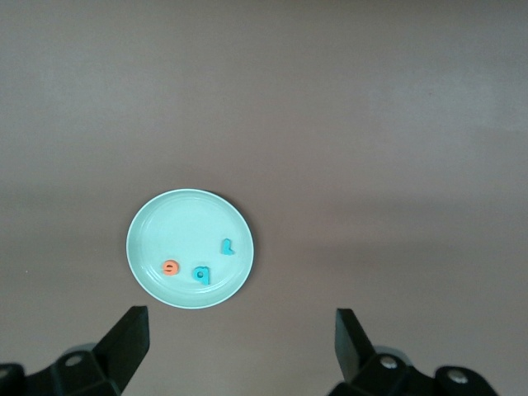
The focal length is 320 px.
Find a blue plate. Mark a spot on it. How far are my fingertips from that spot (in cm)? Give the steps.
Where the fingertips would meet: at (245, 315), depth ~ 16.4 cm
Blue plate: at (190, 241), depth ~ 52.0 cm
Ahead = object depth - fingertip depth = 52.0 - 16.4 = 35.6 cm
Right of the fingertips ~ -11.3 cm
Down from the fingertips ~ 0.9 cm
Total distance = sqrt(ahead**2 + right**2 + down**2) = sqrt(35.6**2 + (-11.3)**2 + 0.9**2) = 37.4 cm
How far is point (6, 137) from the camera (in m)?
0.48
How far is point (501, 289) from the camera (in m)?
0.55
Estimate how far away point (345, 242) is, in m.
0.53
